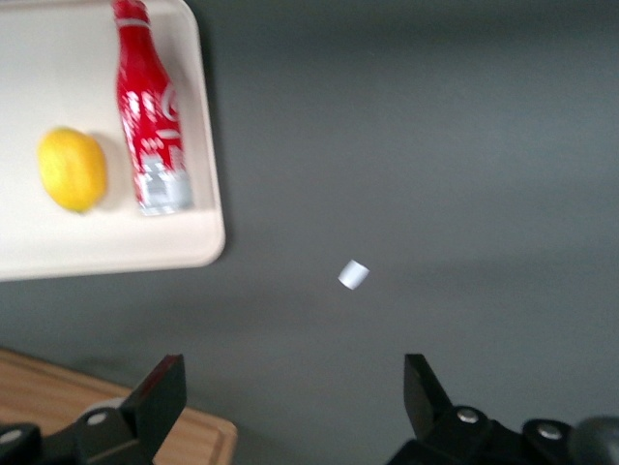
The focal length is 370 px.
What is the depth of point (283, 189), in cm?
39.5
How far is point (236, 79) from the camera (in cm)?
37.3
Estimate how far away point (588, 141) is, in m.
0.387
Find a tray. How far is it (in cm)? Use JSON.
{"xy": [145, 254], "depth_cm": 40.6}
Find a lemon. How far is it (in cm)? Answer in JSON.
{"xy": [71, 168], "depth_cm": 34.2}
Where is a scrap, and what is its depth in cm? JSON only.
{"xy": [352, 274], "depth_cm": 41.4}
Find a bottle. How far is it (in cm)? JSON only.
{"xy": [149, 121], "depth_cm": 33.9}
